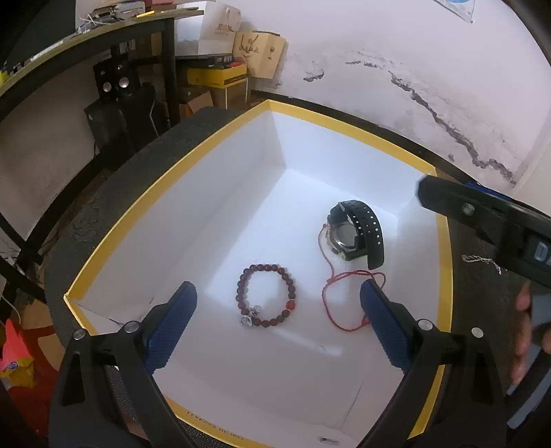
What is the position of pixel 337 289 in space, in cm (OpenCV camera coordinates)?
(6.7, 7.3, 21.7)

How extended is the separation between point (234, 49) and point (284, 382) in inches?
65.80

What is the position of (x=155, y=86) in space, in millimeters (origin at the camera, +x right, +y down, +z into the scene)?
(-548, -621, 695)

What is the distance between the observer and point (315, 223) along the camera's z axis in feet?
0.877

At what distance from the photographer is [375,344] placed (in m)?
0.180

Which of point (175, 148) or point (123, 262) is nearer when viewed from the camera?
point (123, 262)

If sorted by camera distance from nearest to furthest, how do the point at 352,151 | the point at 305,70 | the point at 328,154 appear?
1. the point at 352,151
2. the point at 328,154
3. the point at 305,70

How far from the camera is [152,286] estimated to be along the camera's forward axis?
17.8 centimetres

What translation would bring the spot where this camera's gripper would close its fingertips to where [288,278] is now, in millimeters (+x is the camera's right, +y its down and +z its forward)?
(14, 24, 89)

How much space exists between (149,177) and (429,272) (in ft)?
1.267

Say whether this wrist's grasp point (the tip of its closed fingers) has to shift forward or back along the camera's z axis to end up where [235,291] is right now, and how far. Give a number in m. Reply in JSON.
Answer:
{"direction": "forward", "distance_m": 0.075}

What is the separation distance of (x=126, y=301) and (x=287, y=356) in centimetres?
15.6

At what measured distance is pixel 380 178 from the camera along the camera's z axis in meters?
0.260

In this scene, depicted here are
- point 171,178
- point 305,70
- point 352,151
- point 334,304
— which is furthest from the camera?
point 305,70

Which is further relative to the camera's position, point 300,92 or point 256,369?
point 300,92

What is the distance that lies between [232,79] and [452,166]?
1.732 m

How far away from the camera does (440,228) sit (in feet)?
0.530

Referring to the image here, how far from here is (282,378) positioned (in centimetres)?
15.7

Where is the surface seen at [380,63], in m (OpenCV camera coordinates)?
(0.681, -1.046, 0.963)

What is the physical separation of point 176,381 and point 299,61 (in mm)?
1647

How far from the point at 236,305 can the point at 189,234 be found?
0.294ft

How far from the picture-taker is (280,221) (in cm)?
26.4

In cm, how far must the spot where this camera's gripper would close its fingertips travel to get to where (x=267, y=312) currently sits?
8.5

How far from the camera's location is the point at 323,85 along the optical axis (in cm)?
124.5

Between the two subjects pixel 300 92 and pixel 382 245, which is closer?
pixel 382 245

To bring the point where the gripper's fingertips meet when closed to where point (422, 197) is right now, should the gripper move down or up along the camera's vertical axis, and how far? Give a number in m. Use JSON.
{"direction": "up", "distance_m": 0.053}

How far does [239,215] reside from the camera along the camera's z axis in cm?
26.2
